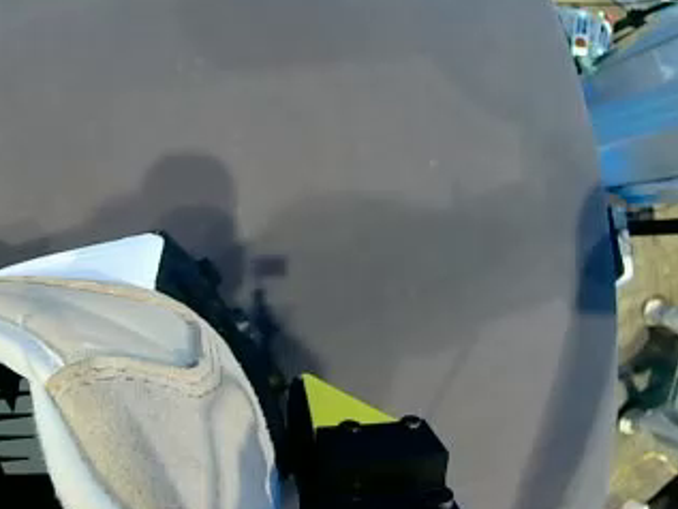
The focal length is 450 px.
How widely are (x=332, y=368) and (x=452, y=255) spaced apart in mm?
144

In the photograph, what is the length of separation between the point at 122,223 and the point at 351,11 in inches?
10.64

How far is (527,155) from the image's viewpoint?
0.426m

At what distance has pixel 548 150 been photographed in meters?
0.436

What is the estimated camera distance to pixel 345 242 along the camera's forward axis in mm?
367

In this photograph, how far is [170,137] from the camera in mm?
322

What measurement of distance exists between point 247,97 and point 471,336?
0.954 ft

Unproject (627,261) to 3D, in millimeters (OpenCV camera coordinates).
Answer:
(787, 42, 1046)

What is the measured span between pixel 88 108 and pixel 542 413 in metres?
0.531

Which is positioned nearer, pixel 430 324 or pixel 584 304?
pixel 430 324

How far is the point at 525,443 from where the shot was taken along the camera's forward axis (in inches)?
17.26

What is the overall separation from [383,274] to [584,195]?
0.868 feet

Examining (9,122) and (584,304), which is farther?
(584,304)

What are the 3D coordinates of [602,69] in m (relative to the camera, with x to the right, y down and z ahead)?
(0.546, -0.344, 0.745)

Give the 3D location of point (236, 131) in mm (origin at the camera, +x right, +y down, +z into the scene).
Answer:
(-79, -96, 338)

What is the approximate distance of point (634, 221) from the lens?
3.711 ft

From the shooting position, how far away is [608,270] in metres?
0.470

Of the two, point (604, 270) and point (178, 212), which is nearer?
point (178, 212)

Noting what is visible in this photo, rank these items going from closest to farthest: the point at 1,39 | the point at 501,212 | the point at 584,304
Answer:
the point at 1,39 → the point at 501,212 → the point at 584,304

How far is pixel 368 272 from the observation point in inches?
14.73

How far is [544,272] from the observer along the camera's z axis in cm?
43.5

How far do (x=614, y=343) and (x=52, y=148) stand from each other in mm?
627

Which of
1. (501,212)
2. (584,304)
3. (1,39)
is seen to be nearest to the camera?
(1,39)
